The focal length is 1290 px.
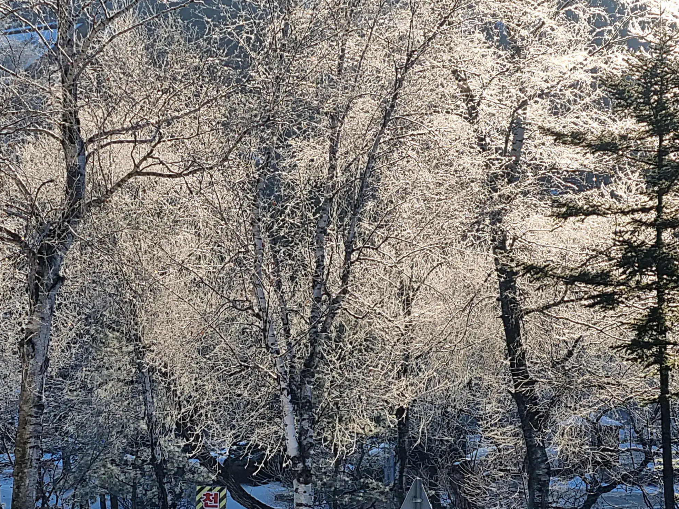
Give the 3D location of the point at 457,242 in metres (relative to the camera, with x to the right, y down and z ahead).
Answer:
(1.99, -0.22, 22.08)

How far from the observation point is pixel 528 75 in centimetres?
2263

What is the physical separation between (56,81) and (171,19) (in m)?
3.74

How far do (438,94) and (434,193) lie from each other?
277 cm

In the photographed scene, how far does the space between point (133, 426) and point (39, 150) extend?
10.4m

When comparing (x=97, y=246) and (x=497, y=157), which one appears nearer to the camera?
(x=97, y=246)

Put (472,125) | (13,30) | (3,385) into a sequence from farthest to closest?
(3,385) → (472,125) → (13,30)

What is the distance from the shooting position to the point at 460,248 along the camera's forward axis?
74.1ft

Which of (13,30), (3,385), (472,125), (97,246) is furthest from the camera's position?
(3,385)

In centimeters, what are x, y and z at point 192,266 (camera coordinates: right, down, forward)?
(-208, 18, 1819)

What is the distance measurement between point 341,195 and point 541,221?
8.56 meters

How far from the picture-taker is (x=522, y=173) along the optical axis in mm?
24482

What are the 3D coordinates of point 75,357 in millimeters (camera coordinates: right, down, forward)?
(-6171, 2427, 29883)

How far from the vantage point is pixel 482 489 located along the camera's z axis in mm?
29599

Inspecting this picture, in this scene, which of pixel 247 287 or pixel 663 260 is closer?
pixel 247 287

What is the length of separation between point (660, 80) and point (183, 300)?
9962mm

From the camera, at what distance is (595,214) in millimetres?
24209

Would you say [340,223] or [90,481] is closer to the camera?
[340,223]

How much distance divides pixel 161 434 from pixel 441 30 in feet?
57.6

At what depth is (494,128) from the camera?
2395 cm

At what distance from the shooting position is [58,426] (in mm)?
29529

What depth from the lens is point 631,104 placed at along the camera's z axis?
24072mm

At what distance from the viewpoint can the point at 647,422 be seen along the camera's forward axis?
30.4 meters
